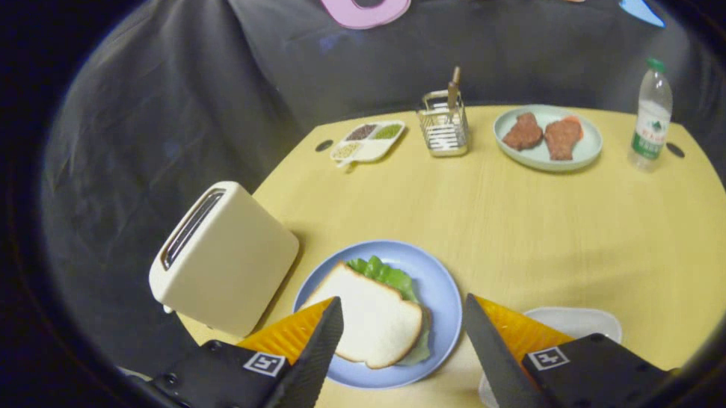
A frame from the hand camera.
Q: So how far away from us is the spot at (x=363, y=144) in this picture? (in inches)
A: ~21.7 inches
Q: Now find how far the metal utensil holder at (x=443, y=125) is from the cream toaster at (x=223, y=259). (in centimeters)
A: ~41.7 centimeters
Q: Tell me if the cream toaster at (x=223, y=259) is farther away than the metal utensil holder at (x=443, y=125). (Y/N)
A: N
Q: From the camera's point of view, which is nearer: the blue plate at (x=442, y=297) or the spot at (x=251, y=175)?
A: the blue plate at (x=442, y=297)
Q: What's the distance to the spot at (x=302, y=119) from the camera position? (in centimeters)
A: ~87.8 centimeters
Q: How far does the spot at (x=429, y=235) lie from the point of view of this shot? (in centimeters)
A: ~32.8 centimeters
